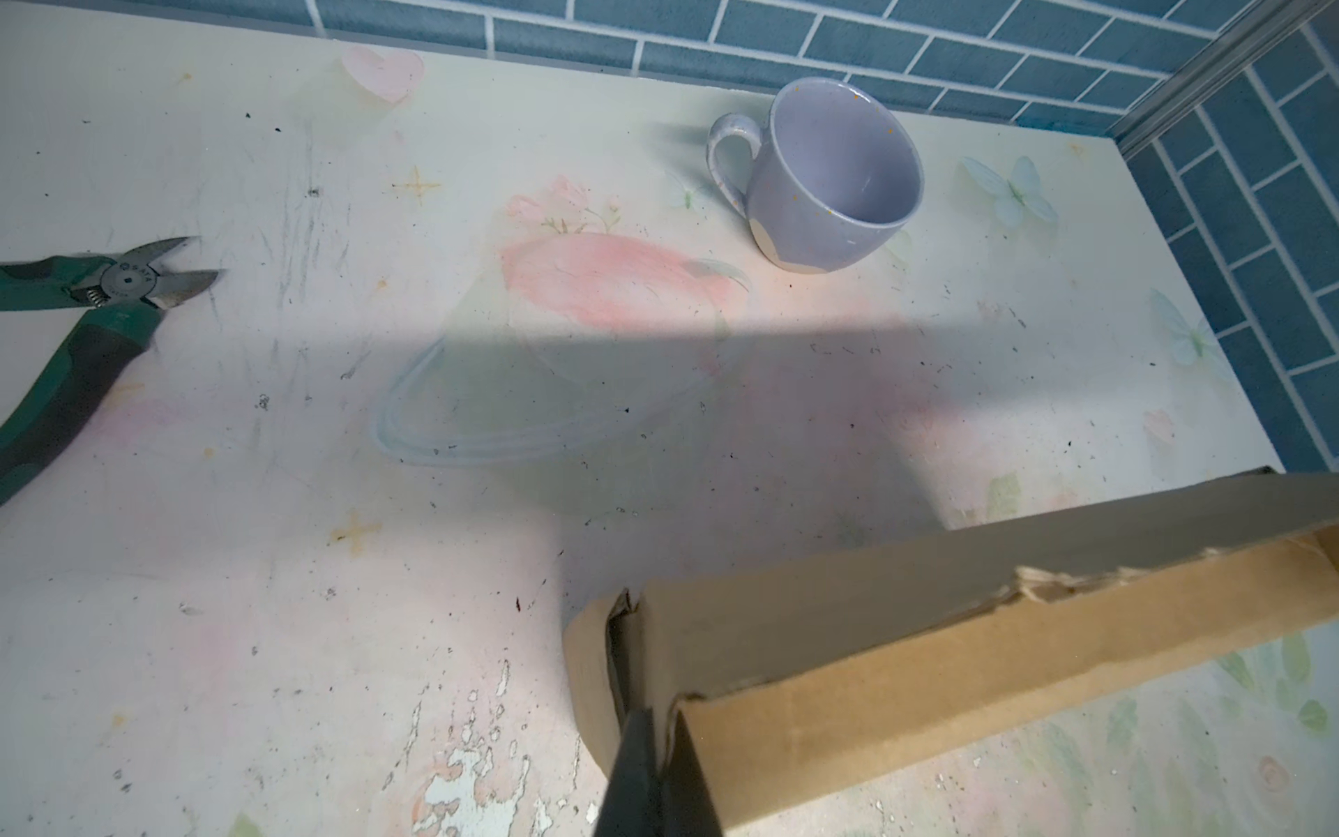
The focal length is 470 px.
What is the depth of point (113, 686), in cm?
20.6
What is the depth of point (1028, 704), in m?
0.108
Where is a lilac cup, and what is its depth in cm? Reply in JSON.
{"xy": [833, 181], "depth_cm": 36.8}
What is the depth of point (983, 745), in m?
0.301
